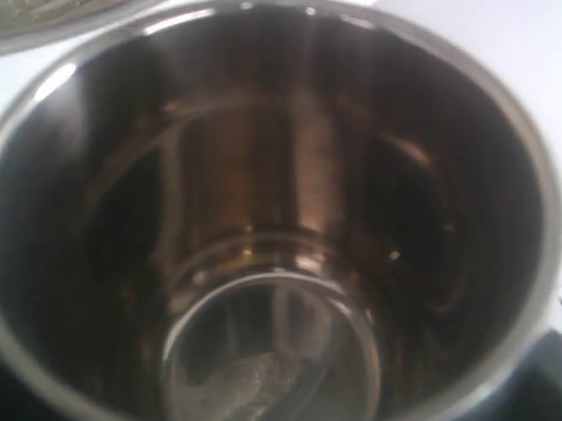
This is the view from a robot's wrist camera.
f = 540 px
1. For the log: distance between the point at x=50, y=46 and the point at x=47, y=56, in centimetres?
0.7 cm
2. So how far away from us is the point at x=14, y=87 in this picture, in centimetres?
27.3 cm
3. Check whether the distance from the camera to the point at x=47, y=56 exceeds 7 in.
yep
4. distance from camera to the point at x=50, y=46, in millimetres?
260 mm
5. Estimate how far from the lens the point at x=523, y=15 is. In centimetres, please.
84.1 cm
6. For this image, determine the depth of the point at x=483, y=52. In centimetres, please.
86.0 cm
